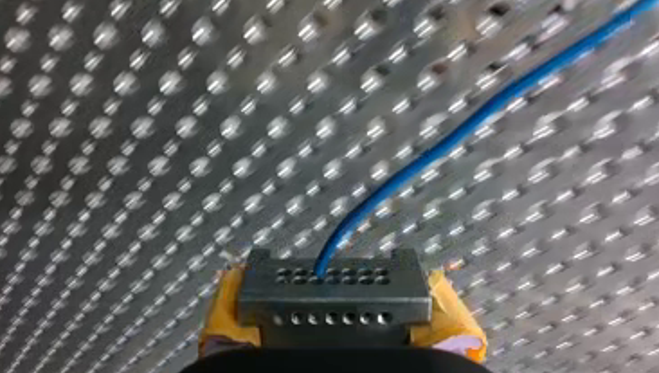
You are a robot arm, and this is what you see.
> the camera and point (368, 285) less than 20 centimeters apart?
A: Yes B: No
A
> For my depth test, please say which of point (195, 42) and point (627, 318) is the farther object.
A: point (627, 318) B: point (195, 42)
A
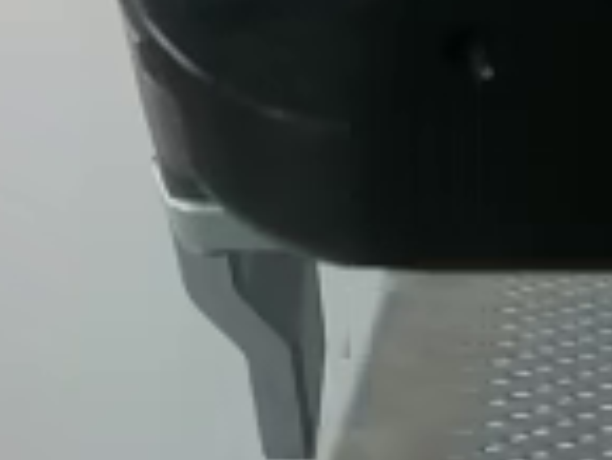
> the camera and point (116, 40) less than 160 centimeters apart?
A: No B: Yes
B
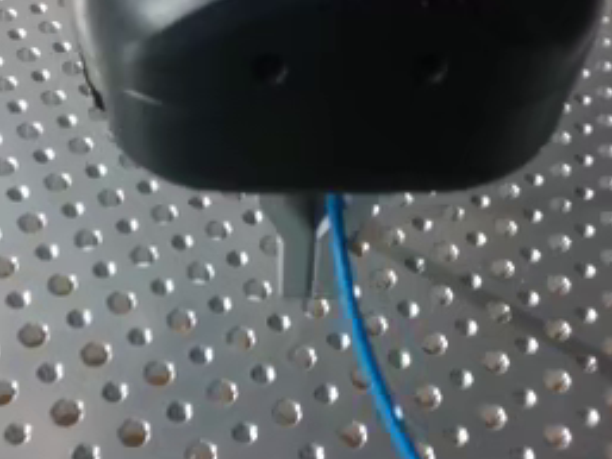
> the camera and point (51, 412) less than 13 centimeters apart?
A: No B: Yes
A
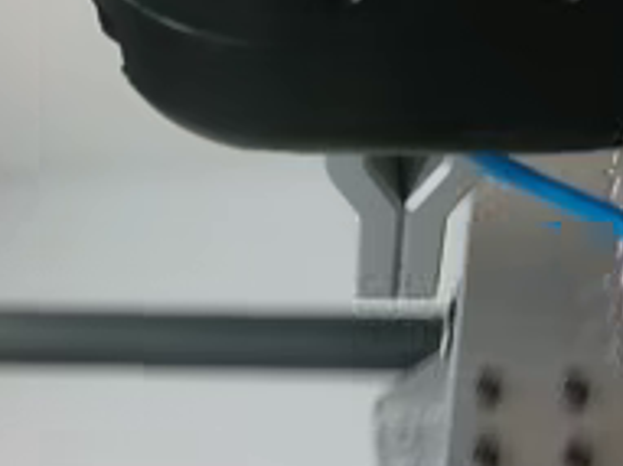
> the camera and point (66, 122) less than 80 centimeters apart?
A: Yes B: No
B
